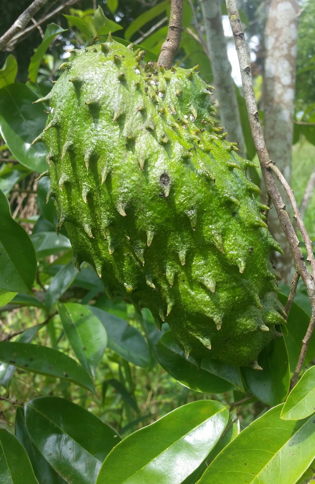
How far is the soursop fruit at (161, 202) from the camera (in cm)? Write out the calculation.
Opposite edges: (111, 37), (215, 359)
Physical size ≈ 19.8 cm
Apparent size = √((215 - 111)² + (359 - 37)²) = 338 px
Focal length ≈ 420 px
Distance = focal length × physical size / apparent size = 420 × 19.8 / 338 = 24.6 cm
